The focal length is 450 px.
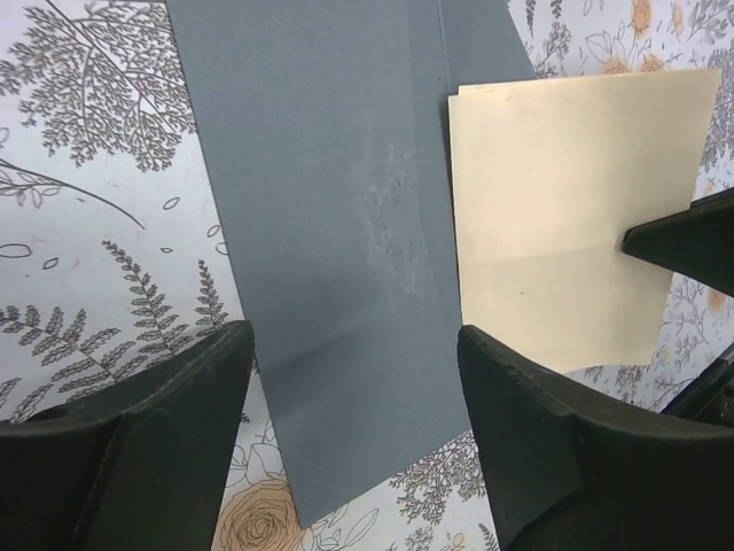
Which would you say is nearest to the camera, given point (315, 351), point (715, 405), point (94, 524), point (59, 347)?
point (94, 524)

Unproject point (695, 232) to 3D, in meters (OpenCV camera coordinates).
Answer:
(0.145, -0.020, 0.190)

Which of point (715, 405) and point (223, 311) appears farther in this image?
point (715, 405)

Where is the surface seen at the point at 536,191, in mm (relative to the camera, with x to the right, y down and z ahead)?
(81, -40, 204)

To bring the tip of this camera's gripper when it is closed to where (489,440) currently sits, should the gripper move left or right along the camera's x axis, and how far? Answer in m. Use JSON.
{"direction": "right", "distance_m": 0.036}

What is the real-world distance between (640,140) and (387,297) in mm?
128

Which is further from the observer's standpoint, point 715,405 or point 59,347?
point 715,405

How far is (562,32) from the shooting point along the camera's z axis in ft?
0.756

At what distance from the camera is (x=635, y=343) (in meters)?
0.233

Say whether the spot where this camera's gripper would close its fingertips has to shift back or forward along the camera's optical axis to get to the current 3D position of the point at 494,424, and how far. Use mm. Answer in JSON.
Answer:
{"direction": "back", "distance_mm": 38}

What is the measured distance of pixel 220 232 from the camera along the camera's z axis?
0.150 m

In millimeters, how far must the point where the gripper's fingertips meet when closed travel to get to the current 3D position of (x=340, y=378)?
40

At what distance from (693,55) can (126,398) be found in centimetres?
39.4

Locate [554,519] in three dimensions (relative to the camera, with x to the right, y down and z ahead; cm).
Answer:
(3.5, 4.2, 7.8)

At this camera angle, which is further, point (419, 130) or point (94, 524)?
point (419, 130)

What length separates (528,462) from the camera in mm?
90

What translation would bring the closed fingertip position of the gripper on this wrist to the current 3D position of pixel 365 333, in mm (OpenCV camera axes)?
(4, 4, 37)

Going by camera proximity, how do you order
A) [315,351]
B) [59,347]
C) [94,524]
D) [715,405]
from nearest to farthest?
[94,524] < [59,347] < [315,351] < [715,405]

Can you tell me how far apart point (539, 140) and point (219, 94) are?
135mm

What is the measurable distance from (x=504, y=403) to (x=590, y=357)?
0.157 meters

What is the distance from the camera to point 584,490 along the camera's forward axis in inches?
2.69

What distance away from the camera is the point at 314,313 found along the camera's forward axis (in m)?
0.173

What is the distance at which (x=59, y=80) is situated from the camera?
0.400 feet

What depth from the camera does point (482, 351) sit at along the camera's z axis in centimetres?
12.3

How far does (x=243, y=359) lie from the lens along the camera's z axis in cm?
14.3

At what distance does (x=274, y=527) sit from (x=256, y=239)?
0.370ft

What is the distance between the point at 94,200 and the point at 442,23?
0.152 metres
